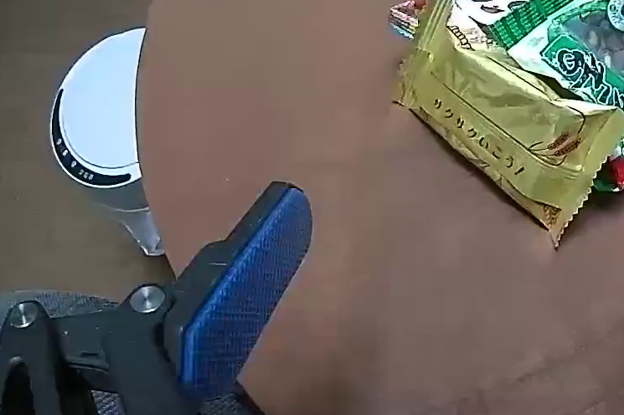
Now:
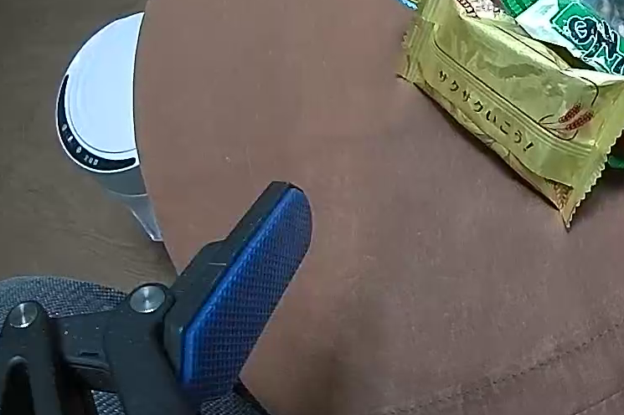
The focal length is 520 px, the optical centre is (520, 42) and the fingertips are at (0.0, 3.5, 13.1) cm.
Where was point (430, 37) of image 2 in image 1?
[425, 66]
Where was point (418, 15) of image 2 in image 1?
[414, 45]
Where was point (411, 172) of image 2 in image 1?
[405, 194]
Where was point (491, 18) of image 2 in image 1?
[484, 50]
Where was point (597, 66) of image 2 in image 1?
[584, 96]
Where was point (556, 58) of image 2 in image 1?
[546, 88]
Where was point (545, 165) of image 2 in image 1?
[535, 188]
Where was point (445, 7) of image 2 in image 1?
[440, 39]
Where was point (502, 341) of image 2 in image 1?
[492, 353]
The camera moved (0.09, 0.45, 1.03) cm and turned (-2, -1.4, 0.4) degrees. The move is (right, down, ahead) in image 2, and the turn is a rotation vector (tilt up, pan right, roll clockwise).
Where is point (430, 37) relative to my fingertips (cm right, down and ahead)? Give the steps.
Same point in image 1: (425, 66)
Lens distortion: too large to triangulate
Depth by eye ≈ 20.3 cm
Right of the camera = (x − centre x) × depth / focal length = (430 − 520) × 20.3 / 520 = -3.5 cm
Down from the camera = (y − centre y) × depth / focal length = (37 − 42) × 20.3 / 520 = -0.2 cm
From the fingertips = (right, down, depth) − fingertips = (-3.5, -0.2, 20.3) − (0.0, 3.5, 13.1) = (-3.5, -3.7, 7.2) cm
If I closed now, would that point be between the fingertips? no
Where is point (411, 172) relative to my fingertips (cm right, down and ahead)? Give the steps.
Same point in image 1: (405, 194)
Lens distortion: too large to triangulate
Depth by eye ≈ 18.9 cm
Right of the camera ≈ -4.1 cm
Down from the camera ≈ 4.9 cm
From the fingertips = (right, down, depth) − fingertips = (-4.1, 4.9, 18.9) − (0.0, 3.5, 13.1) = (-4.1, 1.4, 5.8) cm
If I closed now, would that point be between the fingertips? no
